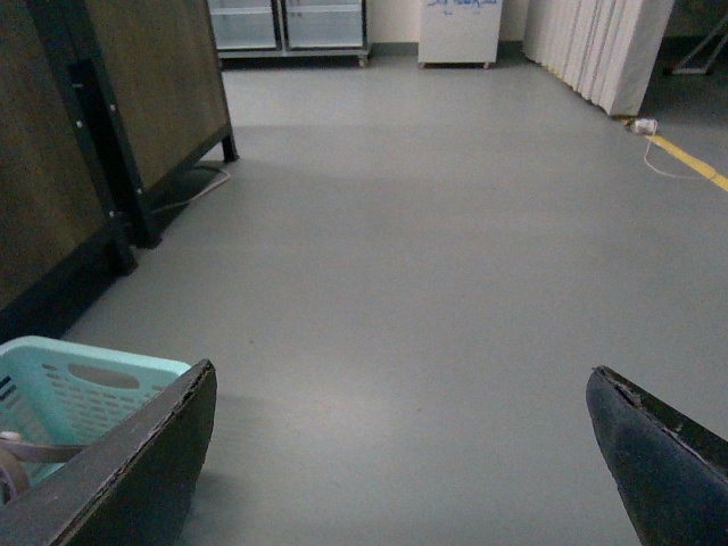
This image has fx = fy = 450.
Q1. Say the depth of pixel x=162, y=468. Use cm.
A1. About 7.7 centimeters.

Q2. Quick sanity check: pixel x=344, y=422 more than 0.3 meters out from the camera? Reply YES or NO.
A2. YES.

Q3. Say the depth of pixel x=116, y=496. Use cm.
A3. About 6.6 centimeters.

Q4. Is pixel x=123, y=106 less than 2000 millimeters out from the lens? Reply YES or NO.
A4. YES.

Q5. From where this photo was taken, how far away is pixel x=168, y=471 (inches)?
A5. About 3.1 inches.

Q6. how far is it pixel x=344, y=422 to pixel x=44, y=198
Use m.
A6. About 0.686 meters.

